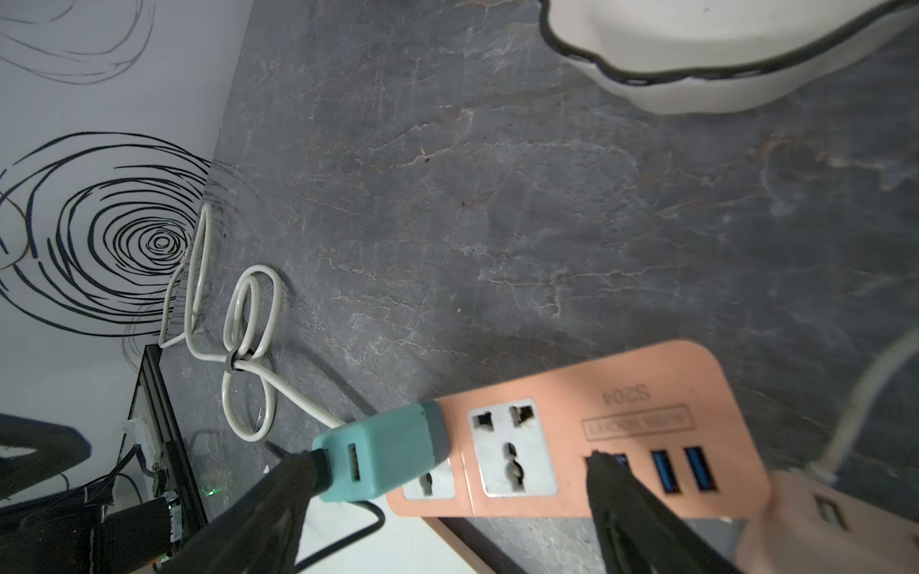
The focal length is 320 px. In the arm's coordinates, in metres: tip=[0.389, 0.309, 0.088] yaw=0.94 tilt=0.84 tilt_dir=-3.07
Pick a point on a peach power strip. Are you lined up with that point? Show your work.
Peach power strip: pixel (646, 405)
Where the gripper would land, going straight down: (519, 431)
Gap right in the image: about 0.046 m
Gap up in the image: about 0.015 m
Image right, in the arm's axes = (cos(yaw), sin(yaw)) = (cos(0.94), sin(0.94)) = (0.590, 0.808)
Image up, in the arm's axes = (-sin(yaw), cos(yaw)) = (-0.808, 0.590)
Move = gap right * image right + gap up * image up = 0.046 * (0.590, 0.808) + 0.015 * (-0.808, 0.590) = (0.015, 0.046) m
Target = tip + move = (0.389, 0.309) + (0.015, 0.046) = (0.404, 0.355) m
Distance to move = sqrt(0.015^2 + 0.046^2) = 0.048 m
Lined up (within 0.02 m)? 0.048 >= 0.02, so no
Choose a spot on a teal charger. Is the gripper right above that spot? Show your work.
Teal charger: pixel (381, 451)
Where the gripper would land, going straight down: (519, 431)
Gap right in the image: about -0.039 m
Gap up in the image: about -0.005 m
Image right, in the arm's axes = (cos(yaw), sin(yaw)) = (cos(0.94), sin(0.94)) = (0.590, 0.808)
Image up, in the arm's axes = (-sin(yaw), cos(yaw)) = (-0.808, 0.590)
Move = gap right * image right + gap up * image up = -0.039 * (0.590, 0.808) + (-0.005) * (-0.808, 0.590) = (-0.019, -0.034) m
Target = tip + move = (0.389, 0.309) + (-0.019, -0.034) = (0.370, 0.275) m
Distance to move = sqrt((-0.019)^2 + (-0.034)^2) = 0.039 m
Lined up (within 0.02 m)? 0.039 >= 0.02, so no
